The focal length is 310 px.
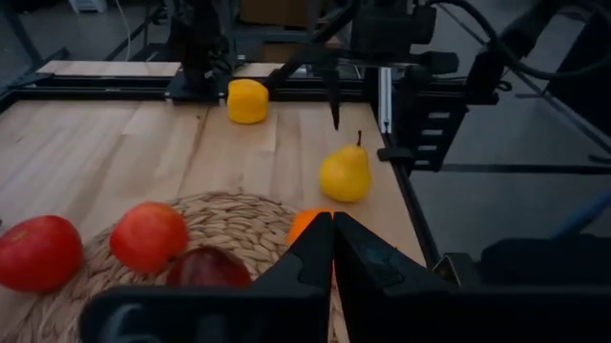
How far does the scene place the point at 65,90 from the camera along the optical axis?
24.87 inches

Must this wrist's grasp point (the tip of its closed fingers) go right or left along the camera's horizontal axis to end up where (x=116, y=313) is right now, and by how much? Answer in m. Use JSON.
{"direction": "left", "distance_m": 0.031}

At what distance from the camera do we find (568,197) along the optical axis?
1.632 meters

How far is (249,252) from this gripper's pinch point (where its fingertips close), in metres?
0.287

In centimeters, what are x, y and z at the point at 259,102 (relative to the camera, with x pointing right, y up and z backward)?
(-8.8, 13.1, -56.1)

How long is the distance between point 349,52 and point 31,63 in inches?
123.79

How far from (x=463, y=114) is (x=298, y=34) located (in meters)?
1.827

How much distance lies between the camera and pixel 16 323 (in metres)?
0.307

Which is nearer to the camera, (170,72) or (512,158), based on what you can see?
(170,72)

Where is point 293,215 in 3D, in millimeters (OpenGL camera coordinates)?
(-19, -55, -416)

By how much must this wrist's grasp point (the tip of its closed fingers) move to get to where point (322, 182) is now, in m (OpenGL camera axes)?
(0.011, 0.008, -0.332)

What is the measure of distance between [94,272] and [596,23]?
289.3 centimetres

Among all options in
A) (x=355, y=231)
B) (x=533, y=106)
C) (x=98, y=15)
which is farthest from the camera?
(x=98, y=15)

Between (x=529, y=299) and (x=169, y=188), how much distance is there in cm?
48.3

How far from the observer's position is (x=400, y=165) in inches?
20.24

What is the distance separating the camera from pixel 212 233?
0.390 metres

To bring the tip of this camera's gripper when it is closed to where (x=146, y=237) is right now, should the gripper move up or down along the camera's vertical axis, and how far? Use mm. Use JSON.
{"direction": "down", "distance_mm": 45}

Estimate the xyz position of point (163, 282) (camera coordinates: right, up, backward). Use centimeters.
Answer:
(-16.0, -12.0, -34.1)

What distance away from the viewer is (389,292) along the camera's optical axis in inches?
2.23

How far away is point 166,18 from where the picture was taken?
3297 millimetres

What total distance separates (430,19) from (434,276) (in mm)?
310

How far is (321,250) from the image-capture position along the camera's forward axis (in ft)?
0.243

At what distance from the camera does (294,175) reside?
1.602 ft

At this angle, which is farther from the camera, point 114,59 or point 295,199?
point 114,59

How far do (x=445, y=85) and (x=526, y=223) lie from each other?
3.940 ft

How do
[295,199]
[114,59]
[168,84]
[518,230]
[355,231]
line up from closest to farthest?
[355,231]
[295,199]
[168,84]
[518,230]
[114,59]

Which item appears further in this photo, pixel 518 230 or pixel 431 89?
pixel 518 230
